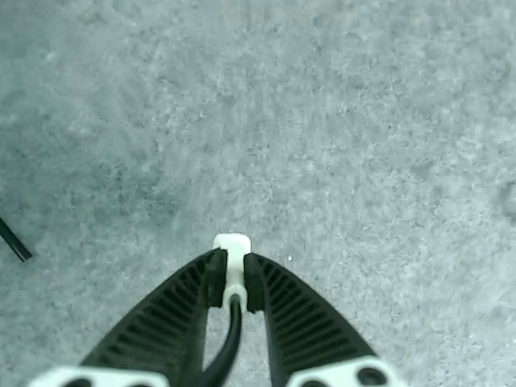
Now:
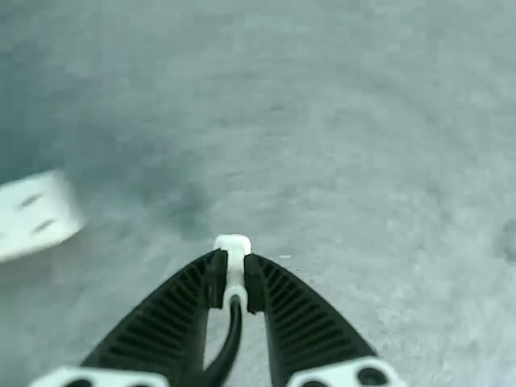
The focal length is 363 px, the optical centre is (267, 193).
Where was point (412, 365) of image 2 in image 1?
[440, 339]
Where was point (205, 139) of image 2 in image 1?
[188, 164]
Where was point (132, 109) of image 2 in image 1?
[118, 152]
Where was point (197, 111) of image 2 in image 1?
[175, 141]
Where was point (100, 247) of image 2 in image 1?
[117, 282]
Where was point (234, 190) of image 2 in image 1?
[225, 205]
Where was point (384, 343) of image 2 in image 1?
[406, 322]
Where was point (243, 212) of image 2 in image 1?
[238, 223]
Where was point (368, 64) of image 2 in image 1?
[323, 60]
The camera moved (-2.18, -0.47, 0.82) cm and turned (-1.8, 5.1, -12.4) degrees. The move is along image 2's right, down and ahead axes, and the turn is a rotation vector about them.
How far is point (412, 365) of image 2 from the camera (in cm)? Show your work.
Match in image 1: (440, 339)
Lens distortion: small
Without the rotation = (440, 339) rotated by (1.8, -5.1, 12.4) degrees = (368, 350)
Parallax in x = 368 − 412 = -44 px
Pixels from centre = 368 − 267 = 101 px
Depth = (focal length × move right − pixels from centre × move ahead) ÷ parallax = (363 × (-2.18) − 101 × 0.82) ÷ (-44) = (-791.34 − 82.82) ÷ (-44) = -874.16 ÷ (-44) = 19.9 cm
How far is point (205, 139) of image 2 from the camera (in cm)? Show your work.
Match in image 1: (188, 164)
Lens distortion: small
Without the rotation = (188, 164) rotated by (1.8, -5.1, 12.4) degrees = (163, 131)
Parallax in x = 163 − 205 = -42 px
Pixels from centre = 163 − 267 = -104 px
Depth = (focal length × move right − pixels from centre × move ahead) ÷ parallax = (363 × (-2.18) − (-104) × 0.82) ÷ (-42) = (-791.34 − (-85.28)) ÷ (-42) = -706.06 ÷ (-42) = 16.8 cm
